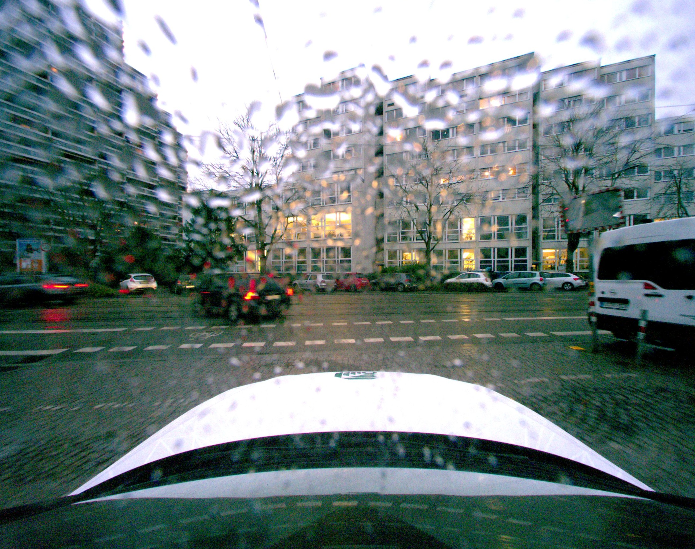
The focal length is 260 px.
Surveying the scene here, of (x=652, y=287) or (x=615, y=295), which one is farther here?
(x=615, y=295)

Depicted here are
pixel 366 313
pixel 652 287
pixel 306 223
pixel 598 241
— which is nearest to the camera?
pixel 652 287

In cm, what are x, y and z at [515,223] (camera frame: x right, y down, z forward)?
(1872, -562, 2985)

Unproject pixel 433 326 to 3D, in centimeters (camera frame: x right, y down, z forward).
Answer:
(234, 152, 755)

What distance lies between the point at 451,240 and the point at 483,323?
87.4ft

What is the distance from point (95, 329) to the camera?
7580 mm

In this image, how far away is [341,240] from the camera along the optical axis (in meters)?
28.3

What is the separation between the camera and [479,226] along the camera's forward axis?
102 ft

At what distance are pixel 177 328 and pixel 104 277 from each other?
927 inches

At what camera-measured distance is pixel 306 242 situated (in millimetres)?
29789

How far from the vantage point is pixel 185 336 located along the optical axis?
6725 mm

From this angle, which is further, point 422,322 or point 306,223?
point 306,223

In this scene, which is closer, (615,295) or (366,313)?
(615,295)

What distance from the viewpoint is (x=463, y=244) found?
104 ft

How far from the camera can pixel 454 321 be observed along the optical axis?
8166mm

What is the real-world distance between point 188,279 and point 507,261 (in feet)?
105

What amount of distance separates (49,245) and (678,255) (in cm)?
2826

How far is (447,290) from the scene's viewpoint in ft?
64.4

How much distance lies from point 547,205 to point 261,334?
3745 cm

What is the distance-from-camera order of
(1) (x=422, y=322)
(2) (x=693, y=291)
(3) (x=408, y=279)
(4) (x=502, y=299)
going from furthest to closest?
(3) (x=408, y=279) → (4) (x=502, y=299) → (1) (x=422, y=322) → (2) (x=693, y=291)

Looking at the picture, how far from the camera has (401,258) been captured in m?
33.0

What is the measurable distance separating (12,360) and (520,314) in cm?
1349

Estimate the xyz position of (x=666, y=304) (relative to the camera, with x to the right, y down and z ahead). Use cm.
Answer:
(550, 55, 455)
